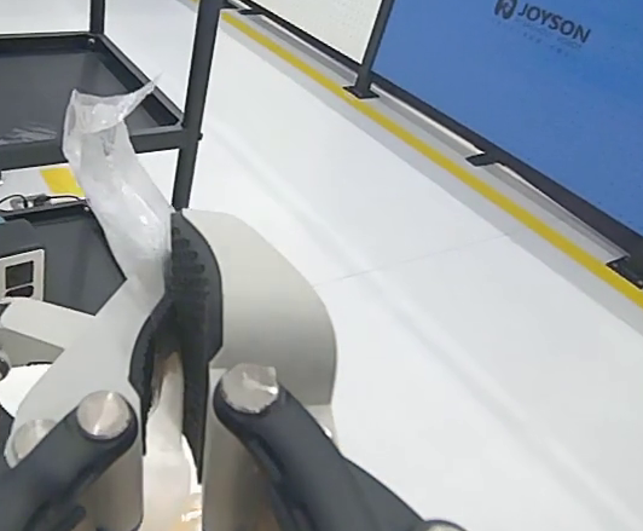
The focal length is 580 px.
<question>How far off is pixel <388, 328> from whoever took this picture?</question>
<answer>About 163.5 cm</answer>
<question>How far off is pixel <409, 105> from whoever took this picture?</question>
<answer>About 283.9 cm</answer>
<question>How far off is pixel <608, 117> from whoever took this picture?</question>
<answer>About 212.5 cm</answer>
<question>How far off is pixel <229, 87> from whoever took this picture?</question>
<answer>About 250.8 cm</answer>
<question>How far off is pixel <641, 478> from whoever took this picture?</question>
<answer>About 152.3 cm</answer>
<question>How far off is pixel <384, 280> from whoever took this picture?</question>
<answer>About 179.7 cm</answer>
